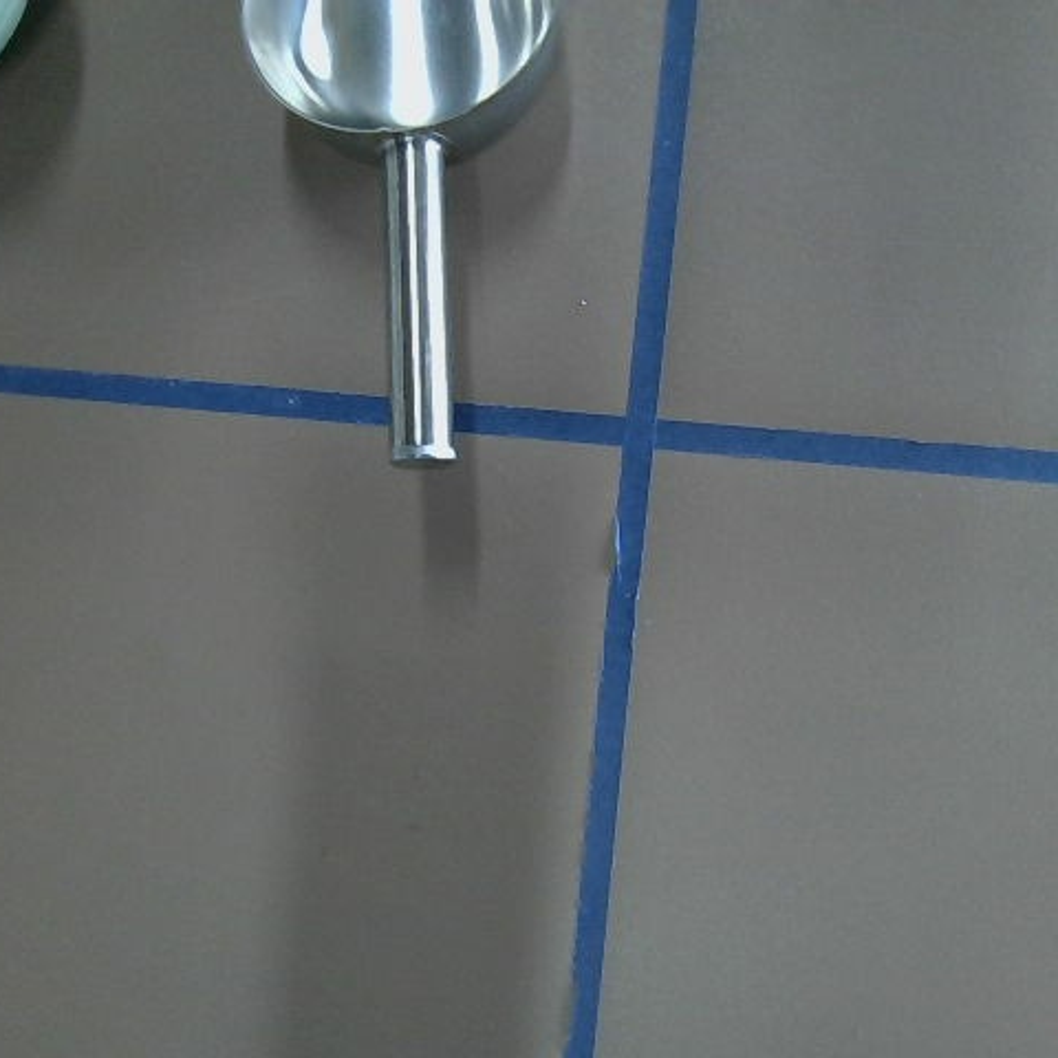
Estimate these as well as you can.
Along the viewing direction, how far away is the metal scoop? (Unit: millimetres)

317 mm

